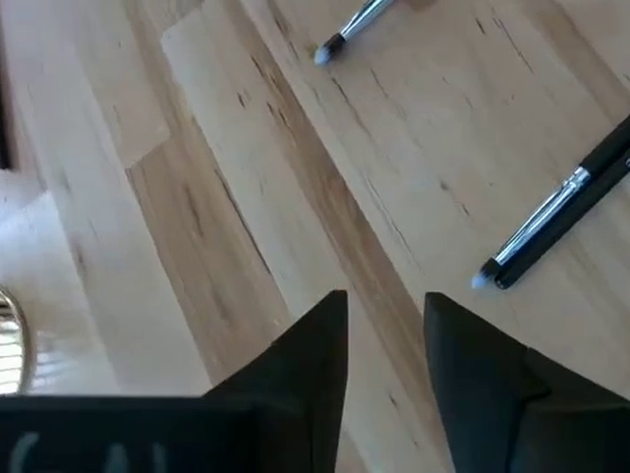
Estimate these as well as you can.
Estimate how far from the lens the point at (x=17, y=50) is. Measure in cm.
25.1 centimeters
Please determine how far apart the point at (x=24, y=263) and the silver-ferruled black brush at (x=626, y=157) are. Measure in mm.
265 millimeters
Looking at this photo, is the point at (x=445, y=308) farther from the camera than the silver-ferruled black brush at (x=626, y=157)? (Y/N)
N
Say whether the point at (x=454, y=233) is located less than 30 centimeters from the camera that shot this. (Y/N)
Y
